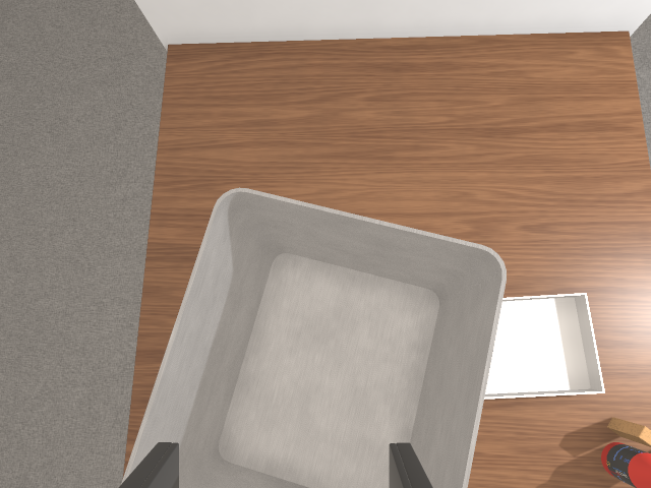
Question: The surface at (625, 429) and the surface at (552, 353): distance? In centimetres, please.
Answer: Approximately 13.7 centimeters

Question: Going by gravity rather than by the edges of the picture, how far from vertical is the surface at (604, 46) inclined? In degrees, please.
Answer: Approximately 90 deg

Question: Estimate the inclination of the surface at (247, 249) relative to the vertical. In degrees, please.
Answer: Approximately 0 deg

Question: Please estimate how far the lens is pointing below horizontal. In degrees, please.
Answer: Approximately 77 deg

